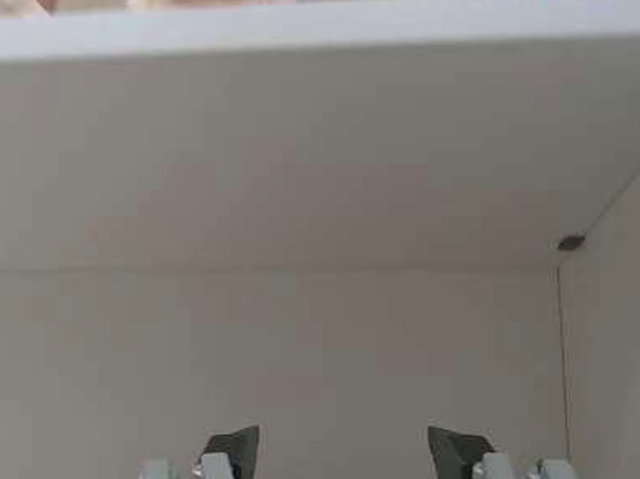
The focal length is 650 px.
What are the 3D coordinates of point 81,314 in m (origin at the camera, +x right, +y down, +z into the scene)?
(-0.171, 0.054, 0.459)

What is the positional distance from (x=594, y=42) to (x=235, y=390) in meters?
0.315

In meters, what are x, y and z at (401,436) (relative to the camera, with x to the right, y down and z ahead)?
(0.053, 0.129, 0.413)

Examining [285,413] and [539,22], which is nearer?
[539,22]

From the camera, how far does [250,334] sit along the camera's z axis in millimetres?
443

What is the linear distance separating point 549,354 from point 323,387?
0.150m

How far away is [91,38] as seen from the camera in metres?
0.221

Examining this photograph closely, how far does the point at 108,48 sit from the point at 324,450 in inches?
11.39

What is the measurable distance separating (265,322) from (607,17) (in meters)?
0.300

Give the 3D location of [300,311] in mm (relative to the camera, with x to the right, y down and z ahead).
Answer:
(-14, 50, 444)

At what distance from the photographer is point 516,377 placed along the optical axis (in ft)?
1.361

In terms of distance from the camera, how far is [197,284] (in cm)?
45.6

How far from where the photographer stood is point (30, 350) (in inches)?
17.94

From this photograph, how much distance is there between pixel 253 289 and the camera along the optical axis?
451mm

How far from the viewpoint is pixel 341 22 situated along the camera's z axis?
0.212m

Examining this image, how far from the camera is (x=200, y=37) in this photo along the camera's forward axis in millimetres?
216

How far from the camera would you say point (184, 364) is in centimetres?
44.1

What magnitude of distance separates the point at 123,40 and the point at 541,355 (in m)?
0.320

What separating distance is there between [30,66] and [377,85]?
0.119 meters
